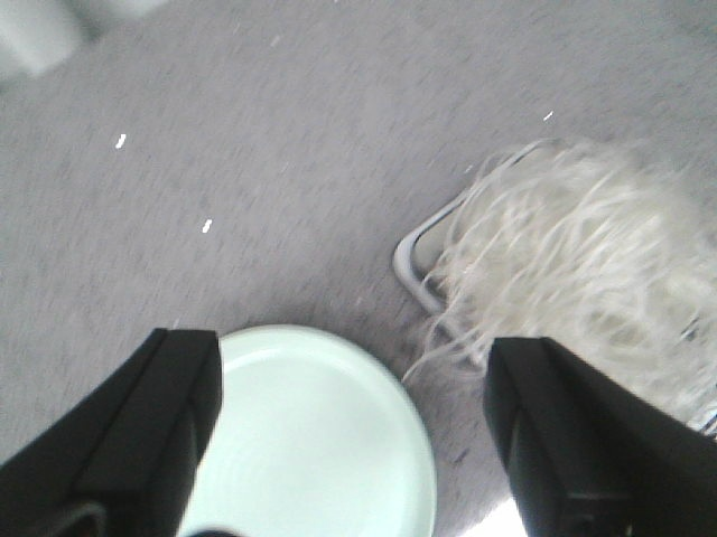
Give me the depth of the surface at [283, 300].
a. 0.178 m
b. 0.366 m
b
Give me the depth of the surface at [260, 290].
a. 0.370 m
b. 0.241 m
a
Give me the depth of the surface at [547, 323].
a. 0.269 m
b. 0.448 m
a
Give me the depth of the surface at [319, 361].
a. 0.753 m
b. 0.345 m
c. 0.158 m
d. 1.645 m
b
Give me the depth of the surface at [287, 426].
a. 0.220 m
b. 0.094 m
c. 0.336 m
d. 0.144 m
c
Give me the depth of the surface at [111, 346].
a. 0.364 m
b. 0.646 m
a
